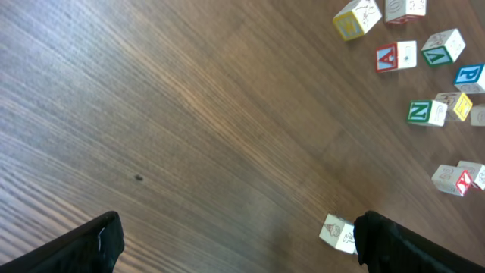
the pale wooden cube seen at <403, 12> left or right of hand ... right
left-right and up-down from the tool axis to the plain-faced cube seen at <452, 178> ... right 29.4 cm, down 13.0 cm
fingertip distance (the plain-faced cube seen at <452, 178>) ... 38.5 cm
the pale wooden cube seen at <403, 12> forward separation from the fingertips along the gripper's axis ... 23.9 cm
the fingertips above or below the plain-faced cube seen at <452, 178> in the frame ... below
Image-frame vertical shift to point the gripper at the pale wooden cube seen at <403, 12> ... up
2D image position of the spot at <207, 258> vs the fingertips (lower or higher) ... lower
